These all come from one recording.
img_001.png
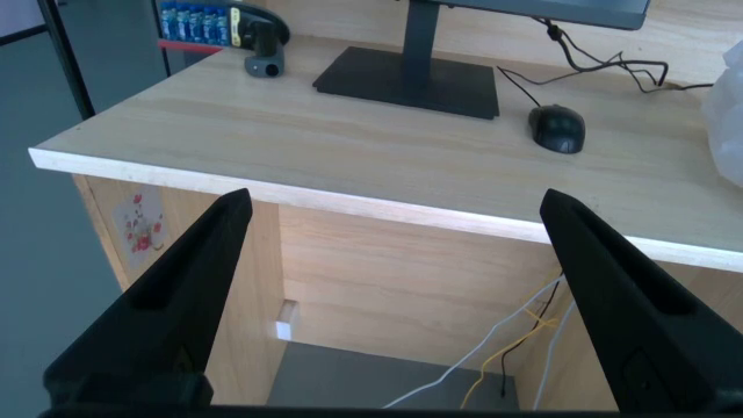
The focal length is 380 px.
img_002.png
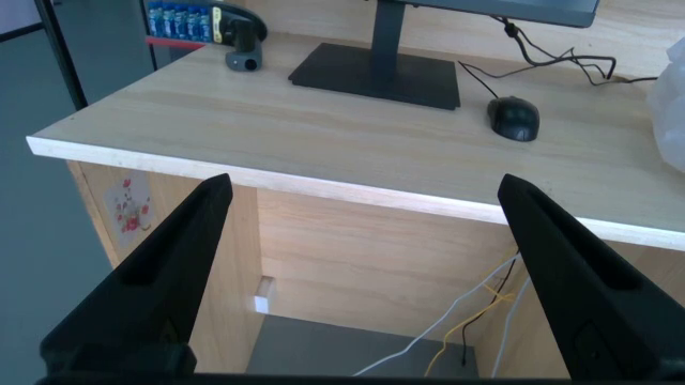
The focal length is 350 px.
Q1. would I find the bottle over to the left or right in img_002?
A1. left

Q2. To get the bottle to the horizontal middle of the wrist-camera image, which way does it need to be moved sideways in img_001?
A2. right

